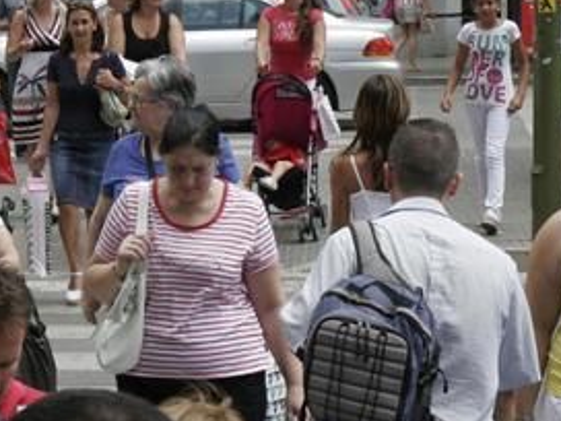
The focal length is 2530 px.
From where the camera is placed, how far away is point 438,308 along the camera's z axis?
21.9 feet

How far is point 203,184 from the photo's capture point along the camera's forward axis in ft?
26.4

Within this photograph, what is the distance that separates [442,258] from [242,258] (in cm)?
149

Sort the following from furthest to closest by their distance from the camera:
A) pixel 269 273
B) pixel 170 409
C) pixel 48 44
pixel 48 44 > pixel 269 273 > pixel 170 409

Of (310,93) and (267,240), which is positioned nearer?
(267,240)

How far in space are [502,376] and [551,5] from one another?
31.4 feet

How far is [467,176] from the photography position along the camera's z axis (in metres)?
21.6

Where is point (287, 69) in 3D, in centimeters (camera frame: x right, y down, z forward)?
(5, -96, 1733)

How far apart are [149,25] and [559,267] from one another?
8.28 metres

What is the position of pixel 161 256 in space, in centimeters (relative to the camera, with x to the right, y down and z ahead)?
(-38, 15, 803)

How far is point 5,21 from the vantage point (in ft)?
80.3

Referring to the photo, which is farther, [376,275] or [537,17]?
[537,17]

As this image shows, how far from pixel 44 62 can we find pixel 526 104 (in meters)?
14.1

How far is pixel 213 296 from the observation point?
26.4 feet

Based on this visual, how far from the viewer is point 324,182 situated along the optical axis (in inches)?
806

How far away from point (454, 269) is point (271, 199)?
1086 centimetres

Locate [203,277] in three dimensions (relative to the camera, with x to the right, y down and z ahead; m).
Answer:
(-0.24, 0.21, 8.01)

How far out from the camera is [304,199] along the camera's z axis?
1768cm

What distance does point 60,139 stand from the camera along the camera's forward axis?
14.4 meters

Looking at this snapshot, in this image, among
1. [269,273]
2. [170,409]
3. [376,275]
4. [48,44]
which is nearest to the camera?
[170,409]

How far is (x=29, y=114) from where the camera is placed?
16.2 metres

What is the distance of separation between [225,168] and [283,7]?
7.56 meters

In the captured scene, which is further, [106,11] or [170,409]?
[106,11]
